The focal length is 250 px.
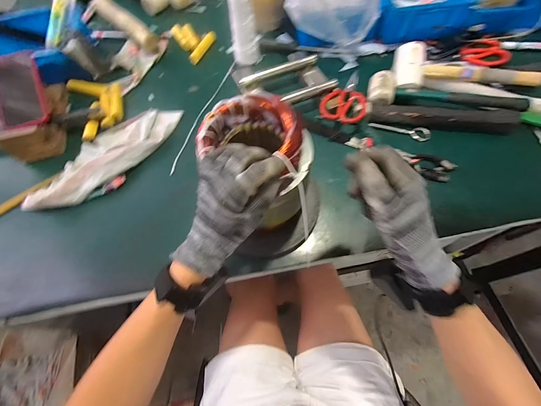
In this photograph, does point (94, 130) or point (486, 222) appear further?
point (94, 130)

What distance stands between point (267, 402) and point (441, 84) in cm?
70.3

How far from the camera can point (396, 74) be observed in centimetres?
52.1

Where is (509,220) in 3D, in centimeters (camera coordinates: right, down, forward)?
(39.8, 2.8, 42.2)

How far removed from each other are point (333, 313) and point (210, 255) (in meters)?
0.374

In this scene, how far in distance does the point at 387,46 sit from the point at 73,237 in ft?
2.554

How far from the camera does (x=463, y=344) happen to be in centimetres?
26.6

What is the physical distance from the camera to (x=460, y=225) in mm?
434

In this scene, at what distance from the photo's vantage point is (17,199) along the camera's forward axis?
0.460 m

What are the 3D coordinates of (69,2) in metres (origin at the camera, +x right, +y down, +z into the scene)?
(-0.482, -0.480, 0.607)

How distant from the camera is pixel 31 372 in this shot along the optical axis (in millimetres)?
734

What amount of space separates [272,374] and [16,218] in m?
0.531

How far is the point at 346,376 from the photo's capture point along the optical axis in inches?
18.02

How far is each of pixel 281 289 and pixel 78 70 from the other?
86.9 cm

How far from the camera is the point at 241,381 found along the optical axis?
1.483 ft

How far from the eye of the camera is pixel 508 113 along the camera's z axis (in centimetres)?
46.1

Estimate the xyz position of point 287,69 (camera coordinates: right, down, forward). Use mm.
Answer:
(36, -290, 550)

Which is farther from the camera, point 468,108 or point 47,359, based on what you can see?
point 47,359

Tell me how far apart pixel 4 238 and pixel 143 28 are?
0.544 metres

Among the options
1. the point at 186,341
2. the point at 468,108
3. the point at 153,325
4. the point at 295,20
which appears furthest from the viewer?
the point at 186,341

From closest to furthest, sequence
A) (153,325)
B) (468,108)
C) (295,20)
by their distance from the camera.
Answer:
(153,325) → (468,108) → (295,20)

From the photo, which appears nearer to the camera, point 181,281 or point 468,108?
point 181,281

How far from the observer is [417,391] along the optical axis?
2.817 feet
